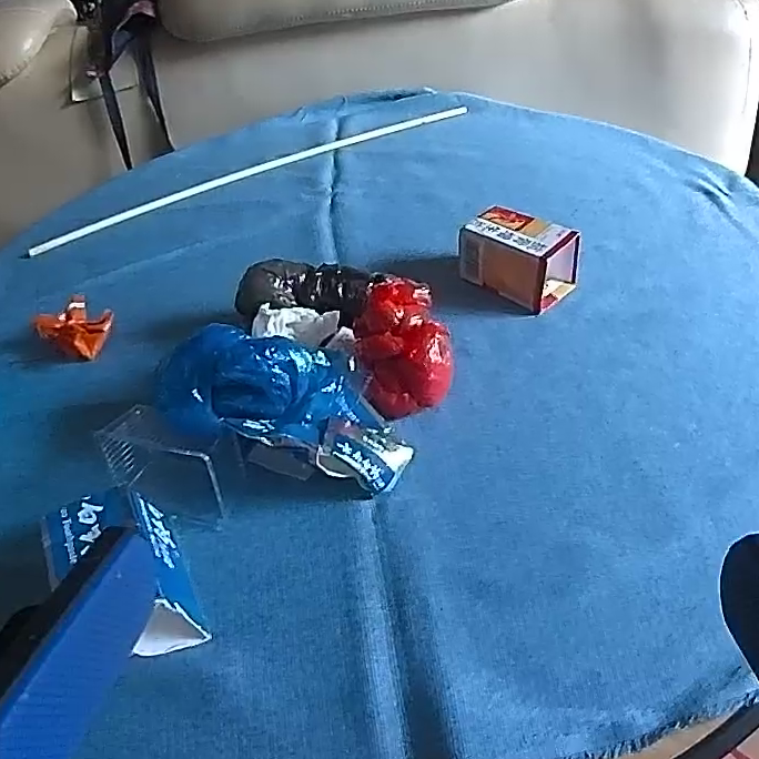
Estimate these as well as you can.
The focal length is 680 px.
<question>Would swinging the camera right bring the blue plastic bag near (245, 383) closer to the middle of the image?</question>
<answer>no</answer>
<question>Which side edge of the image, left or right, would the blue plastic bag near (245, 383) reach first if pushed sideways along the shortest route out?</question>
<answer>left</answer>
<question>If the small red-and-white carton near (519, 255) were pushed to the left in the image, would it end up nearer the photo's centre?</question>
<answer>yes</answer>
